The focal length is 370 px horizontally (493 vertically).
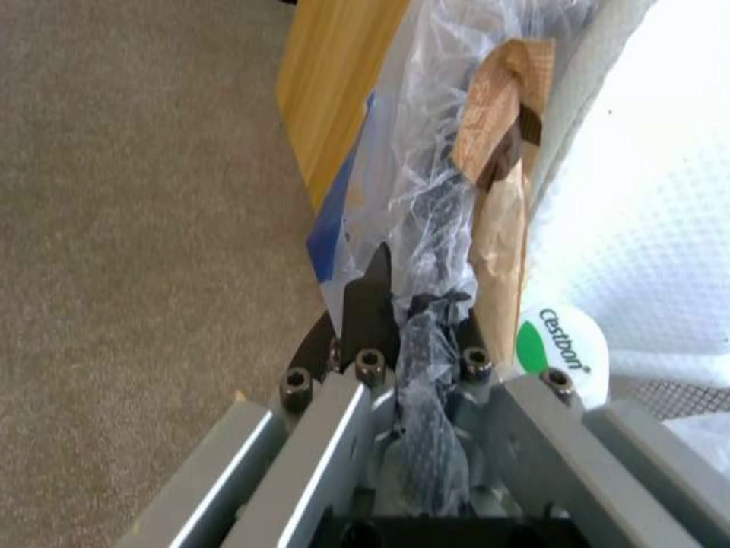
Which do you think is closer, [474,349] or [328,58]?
[474,349]

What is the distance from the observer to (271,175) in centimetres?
61.7

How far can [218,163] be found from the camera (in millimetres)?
576

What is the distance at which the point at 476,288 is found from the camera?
11.9 cm

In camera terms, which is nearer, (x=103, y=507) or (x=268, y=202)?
(x=103, y=507)

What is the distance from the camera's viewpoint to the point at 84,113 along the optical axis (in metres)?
0.508

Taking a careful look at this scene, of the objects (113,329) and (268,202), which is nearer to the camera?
(113,329)

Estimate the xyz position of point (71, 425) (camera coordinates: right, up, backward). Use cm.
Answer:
(-28.0, -10.7, -35.0)

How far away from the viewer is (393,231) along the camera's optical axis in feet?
0.417

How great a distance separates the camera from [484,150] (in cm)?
11.5

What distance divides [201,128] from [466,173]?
0.580 m

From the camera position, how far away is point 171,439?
0.384 metres

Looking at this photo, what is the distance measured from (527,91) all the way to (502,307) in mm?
51

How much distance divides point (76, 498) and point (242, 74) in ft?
1.894

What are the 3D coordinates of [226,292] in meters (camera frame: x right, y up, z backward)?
(-0.180, -0.015, -0.486)

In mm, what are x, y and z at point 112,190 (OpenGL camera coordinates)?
(-326, 84, -475)

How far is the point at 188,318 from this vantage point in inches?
17.65

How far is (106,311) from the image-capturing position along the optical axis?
1.343ft

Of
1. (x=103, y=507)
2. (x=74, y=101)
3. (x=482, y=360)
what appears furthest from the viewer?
(x=74, y=101)

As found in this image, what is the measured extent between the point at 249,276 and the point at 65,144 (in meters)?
0.264

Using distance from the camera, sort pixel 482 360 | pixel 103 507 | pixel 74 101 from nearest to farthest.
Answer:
pixel 482 360
pixel 103 507
pixel 74 101

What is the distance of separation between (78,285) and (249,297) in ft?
0.614

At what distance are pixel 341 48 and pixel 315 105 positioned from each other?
0.094 m
